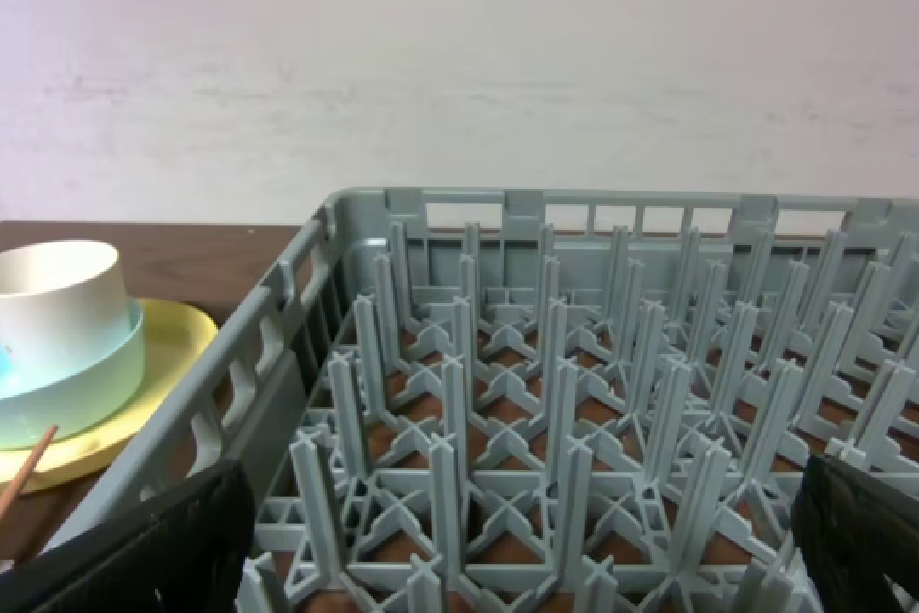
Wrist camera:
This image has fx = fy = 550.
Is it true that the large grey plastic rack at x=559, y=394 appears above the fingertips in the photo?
Yes.

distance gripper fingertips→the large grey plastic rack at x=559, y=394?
0.18 meters.

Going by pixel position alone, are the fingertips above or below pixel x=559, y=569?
Above.

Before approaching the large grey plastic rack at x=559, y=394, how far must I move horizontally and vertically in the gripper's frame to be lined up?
Right 0.02 meters and down 0.08 meters.

